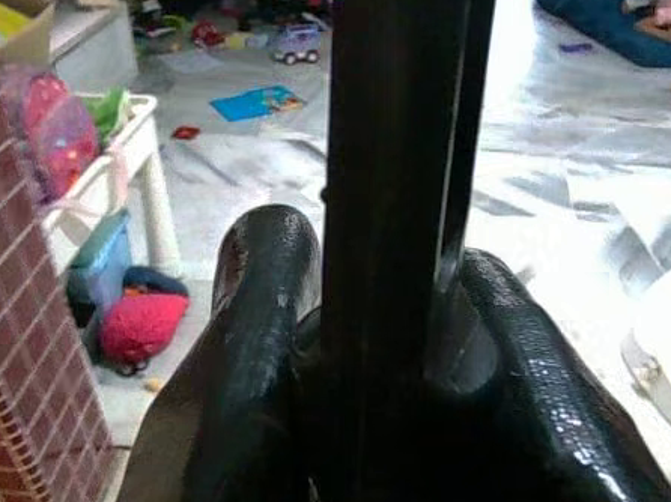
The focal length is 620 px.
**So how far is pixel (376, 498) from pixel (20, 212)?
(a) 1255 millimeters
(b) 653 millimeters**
(b)

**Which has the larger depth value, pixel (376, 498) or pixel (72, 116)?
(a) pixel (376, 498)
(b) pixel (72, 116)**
(b)

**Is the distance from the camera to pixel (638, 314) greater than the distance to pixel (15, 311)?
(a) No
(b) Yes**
(b)

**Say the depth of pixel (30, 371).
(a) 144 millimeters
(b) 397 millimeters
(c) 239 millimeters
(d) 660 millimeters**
(d)

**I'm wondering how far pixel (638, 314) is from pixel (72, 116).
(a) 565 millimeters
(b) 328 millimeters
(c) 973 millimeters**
(c)

